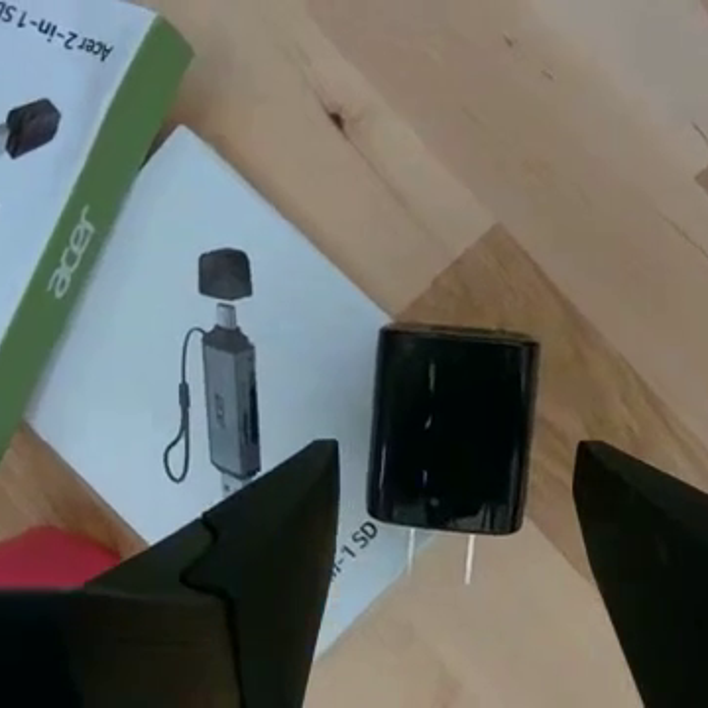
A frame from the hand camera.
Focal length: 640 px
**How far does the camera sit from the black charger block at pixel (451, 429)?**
Somewhere near 0.122 metres.

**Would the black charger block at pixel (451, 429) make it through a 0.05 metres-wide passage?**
Yes.

